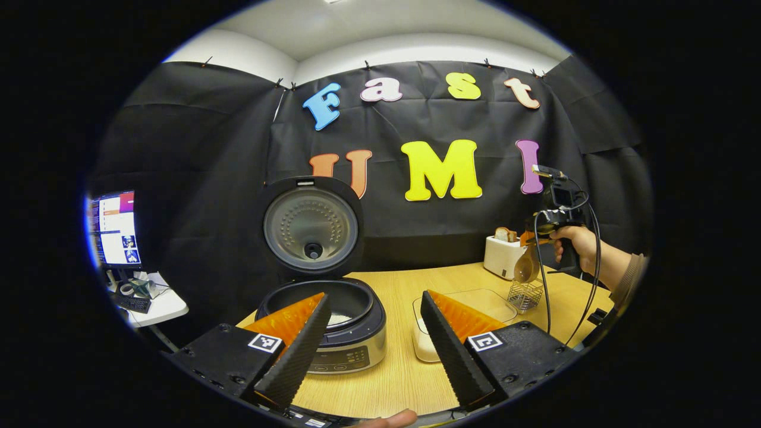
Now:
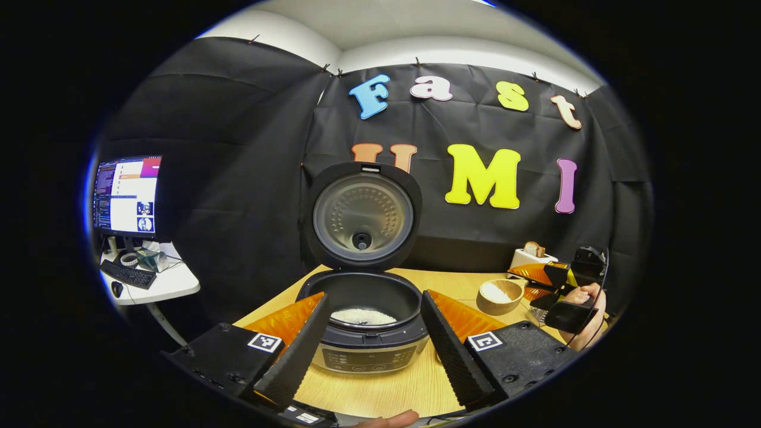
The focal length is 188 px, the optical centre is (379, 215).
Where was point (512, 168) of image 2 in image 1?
[469, 157]
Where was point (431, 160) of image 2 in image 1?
[386, 162]
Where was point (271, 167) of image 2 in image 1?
[236, 189]
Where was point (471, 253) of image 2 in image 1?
[441, 247]
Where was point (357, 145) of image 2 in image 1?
[314, 157]
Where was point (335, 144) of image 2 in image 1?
[292, 159]
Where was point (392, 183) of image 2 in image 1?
[329, 193]
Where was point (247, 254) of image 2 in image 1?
[227, 276]
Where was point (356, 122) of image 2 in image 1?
[311, 134]
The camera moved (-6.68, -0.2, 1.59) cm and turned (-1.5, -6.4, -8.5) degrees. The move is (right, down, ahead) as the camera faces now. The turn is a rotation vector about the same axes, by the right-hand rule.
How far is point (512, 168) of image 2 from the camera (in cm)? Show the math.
Same point in image 1: (469, 157)
Lens distortion: too large to triangulate
Estimated depth ≈ 63.0 cm
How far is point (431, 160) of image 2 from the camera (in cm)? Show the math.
Same point in image 1: (386, 162)
Lens distortion: too large to triangulate
Estimated depth ≈ 76.7 cm
